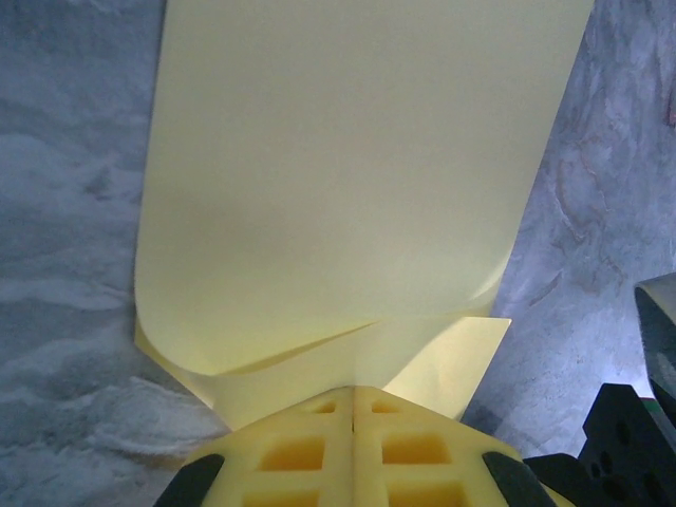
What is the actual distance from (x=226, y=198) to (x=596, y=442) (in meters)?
0.143

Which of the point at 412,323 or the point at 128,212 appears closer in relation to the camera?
the point at 128,212

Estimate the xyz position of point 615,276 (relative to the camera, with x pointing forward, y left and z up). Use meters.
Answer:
(0.213, -0.141, -0.011)

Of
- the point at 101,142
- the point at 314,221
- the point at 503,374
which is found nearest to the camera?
the point at 101,142

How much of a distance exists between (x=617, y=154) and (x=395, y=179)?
0.419ft

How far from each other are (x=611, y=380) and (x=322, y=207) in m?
0.307

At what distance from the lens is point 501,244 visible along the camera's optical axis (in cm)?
12.0

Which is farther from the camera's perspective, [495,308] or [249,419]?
[495,308]

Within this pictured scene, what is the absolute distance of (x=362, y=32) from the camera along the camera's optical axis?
0.219ft

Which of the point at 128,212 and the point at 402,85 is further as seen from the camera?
the point at 402,85

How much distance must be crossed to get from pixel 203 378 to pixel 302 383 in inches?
0.86

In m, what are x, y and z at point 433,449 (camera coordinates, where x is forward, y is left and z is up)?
(0.070, -0.015, -0.033)

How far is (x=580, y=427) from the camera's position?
0.271 metres

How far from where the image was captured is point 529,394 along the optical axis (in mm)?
179

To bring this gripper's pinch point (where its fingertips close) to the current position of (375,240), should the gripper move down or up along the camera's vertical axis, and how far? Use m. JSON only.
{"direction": "up", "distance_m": 0.038}

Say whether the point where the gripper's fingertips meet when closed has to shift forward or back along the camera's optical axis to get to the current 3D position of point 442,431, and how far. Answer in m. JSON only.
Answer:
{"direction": "back", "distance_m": 0.023}

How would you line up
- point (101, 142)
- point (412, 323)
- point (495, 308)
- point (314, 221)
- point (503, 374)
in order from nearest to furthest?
point (101, 142) < point (314, 221) < point (412, 323) < point (495, 308) < point (503, 374)

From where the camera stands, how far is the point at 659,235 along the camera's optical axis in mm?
254

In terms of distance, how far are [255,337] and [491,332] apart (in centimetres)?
8.9

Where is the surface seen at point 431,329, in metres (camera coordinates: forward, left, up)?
(0.107, -0.023, -0.019)

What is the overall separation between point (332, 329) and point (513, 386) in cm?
11.2

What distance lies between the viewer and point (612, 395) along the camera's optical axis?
13.1 cm

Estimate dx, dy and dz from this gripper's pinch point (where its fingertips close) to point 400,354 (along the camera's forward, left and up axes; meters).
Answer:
(0.008, -0.013, 0.011)

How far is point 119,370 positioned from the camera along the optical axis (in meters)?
0.057

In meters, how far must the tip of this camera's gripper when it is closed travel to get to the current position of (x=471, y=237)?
0.053

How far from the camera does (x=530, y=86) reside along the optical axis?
0.105m

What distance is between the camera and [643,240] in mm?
231
